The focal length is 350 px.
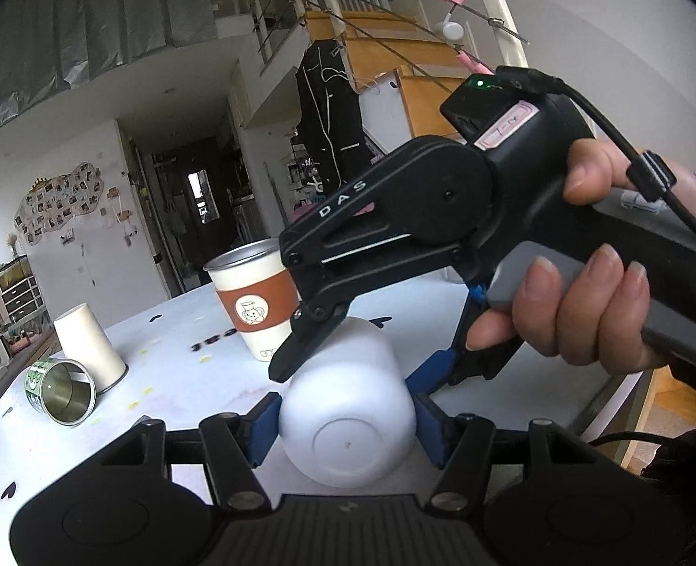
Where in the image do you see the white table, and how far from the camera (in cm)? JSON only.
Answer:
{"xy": [173, 352], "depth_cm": 38.7}

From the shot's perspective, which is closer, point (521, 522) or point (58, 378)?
point (521, 522)

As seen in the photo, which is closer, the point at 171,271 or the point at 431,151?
the point at 431,151

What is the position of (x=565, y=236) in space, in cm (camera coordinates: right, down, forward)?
(7.8, -1.9, 10.6)

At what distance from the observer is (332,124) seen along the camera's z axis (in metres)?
1.199

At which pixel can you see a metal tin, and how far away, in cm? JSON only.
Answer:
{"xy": [62, 392], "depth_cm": 28.7}

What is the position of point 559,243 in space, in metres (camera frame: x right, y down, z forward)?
(0.077, -0.016, 0.109)

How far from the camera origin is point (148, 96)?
1.979 m

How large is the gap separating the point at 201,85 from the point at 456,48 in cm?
236.9

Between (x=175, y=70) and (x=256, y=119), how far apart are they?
2.391ft

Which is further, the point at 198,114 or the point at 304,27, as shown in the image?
the point at 198,114

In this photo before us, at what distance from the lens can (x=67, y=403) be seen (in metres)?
0.278

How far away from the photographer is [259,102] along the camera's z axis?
190.4 cm

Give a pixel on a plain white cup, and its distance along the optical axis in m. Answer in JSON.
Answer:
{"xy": [349, 417], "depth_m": 0.113}

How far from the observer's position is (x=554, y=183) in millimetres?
112

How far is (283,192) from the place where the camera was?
8.695ft

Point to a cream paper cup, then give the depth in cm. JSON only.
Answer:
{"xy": [89, 347], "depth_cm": 32.0}

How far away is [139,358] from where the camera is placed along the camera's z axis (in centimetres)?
40.1

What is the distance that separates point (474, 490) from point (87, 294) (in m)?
3.010

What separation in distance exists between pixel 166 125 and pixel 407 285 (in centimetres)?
347.3

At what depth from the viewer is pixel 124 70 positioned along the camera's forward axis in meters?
1.426

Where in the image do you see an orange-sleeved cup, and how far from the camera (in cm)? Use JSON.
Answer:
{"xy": [256, 302], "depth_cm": 28.2}
